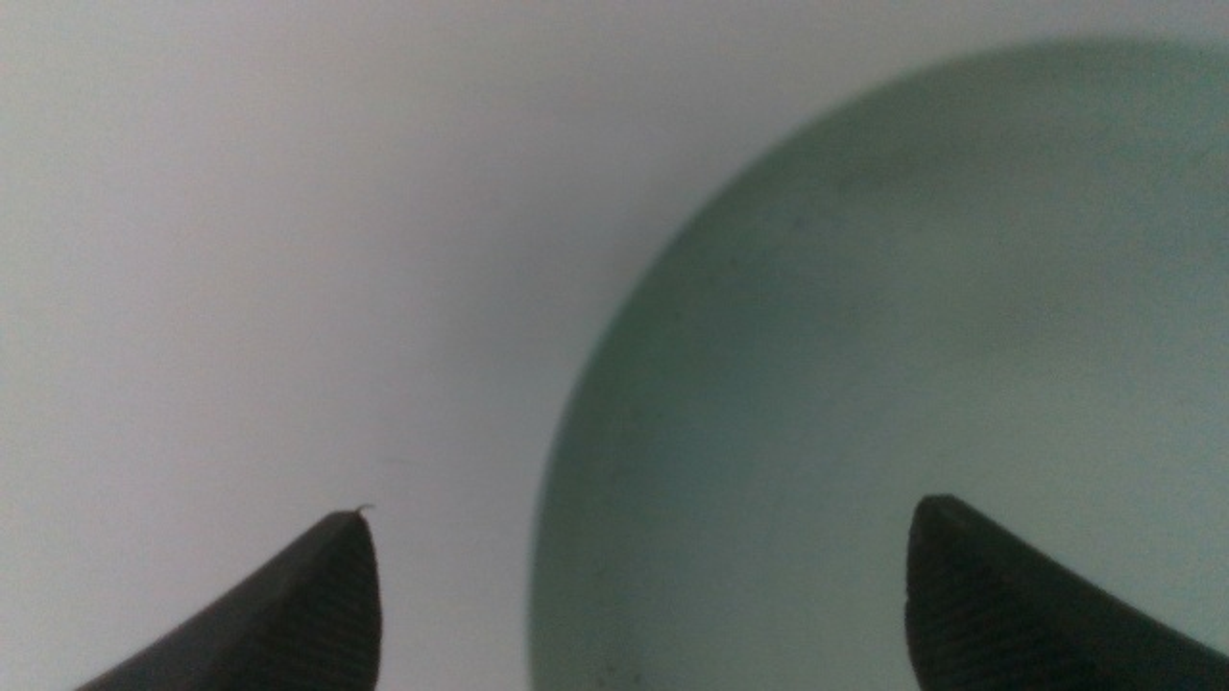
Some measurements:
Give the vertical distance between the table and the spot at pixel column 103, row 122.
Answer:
about 0.0 centimetres
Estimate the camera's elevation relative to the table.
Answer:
about 16.6 centimetres
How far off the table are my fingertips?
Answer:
about 4.6 centimetres
